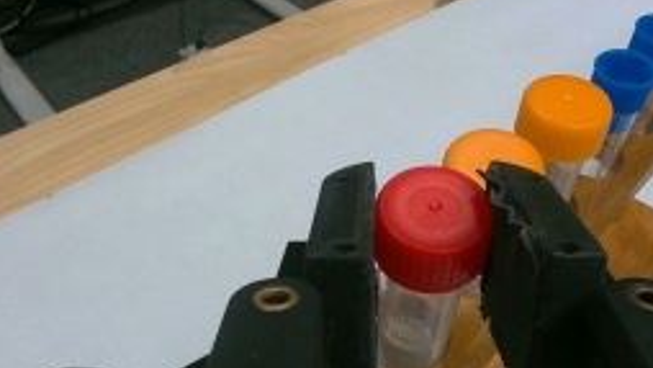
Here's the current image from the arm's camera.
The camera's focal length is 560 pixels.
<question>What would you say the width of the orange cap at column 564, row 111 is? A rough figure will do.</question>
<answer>0.02 meters</answer>
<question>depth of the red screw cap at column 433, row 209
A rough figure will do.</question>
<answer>0.09 meters</answer>
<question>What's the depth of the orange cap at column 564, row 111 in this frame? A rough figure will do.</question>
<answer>0.13 meters</answer>
